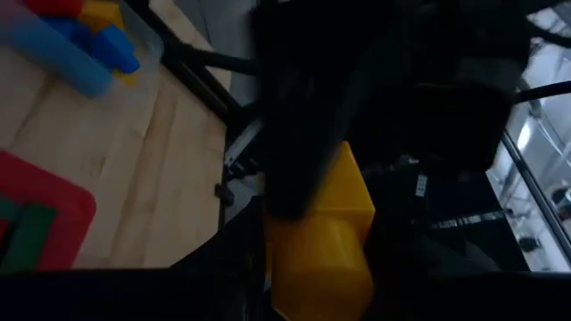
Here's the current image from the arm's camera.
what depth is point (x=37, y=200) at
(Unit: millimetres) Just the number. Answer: 273
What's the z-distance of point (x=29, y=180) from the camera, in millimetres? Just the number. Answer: 257
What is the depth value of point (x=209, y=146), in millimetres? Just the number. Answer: 598
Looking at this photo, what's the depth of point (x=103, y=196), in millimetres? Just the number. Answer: 363
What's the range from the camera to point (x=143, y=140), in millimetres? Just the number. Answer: 446
